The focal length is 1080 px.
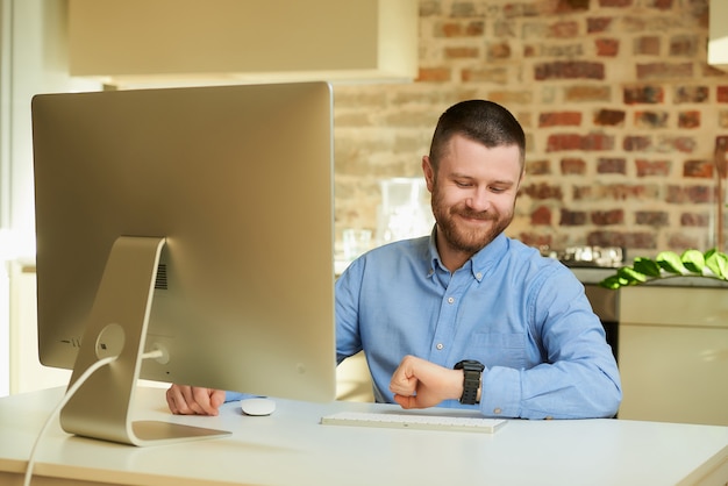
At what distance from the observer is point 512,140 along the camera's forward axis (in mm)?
2076

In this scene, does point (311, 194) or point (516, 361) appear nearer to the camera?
point (311, 194)

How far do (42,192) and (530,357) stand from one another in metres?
0.96

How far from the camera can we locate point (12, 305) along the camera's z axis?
3.84 metres

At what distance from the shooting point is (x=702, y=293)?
3.36 meters

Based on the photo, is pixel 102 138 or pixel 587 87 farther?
pixel 587 87

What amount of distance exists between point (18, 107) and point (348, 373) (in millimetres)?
1506

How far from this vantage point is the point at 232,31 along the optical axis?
152 inches

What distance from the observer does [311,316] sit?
1.50 meters

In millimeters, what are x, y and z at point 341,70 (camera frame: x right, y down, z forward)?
(-78, -597, 3744)

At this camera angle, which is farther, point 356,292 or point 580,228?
point 580,228

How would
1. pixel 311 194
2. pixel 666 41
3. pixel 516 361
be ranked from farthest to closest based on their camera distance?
pixel 666 41
pixel 516 361
pixel 311 194

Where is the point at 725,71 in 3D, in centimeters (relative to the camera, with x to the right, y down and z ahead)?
(134, -64, 402)

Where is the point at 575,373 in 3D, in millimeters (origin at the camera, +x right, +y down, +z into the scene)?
(362, 224, 1856)

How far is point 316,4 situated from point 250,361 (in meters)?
2.39

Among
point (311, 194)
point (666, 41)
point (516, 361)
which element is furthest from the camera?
point (666, 41)

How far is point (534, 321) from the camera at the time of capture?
210cm

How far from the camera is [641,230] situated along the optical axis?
4148 mm

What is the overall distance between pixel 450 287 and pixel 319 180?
28.8 inches

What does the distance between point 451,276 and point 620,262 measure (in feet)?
6.82

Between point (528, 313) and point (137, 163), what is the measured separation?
2.80 ft

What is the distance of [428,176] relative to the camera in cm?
223

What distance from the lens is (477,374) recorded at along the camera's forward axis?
5.88 ft
